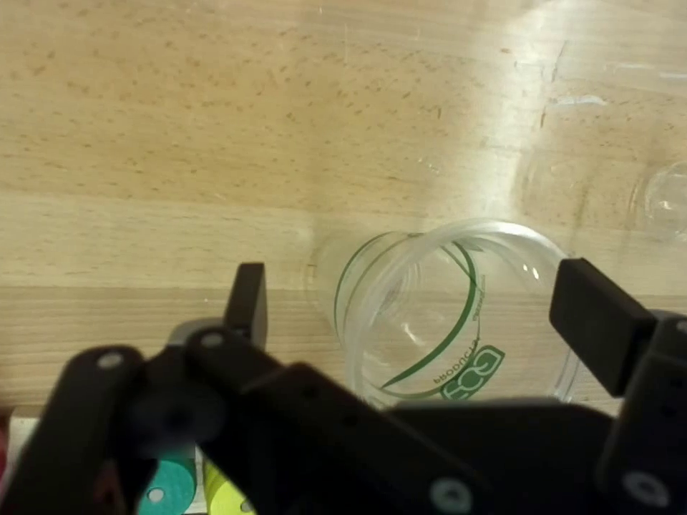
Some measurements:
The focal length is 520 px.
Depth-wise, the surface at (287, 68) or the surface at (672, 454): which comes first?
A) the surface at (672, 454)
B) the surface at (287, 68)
A
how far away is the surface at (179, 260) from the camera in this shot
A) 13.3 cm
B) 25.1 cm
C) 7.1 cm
B
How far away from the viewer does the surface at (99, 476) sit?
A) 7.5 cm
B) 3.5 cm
A
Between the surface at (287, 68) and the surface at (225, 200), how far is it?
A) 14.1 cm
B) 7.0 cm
B
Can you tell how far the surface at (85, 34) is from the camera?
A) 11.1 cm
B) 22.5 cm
B
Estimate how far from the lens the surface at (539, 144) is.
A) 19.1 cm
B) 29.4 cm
B
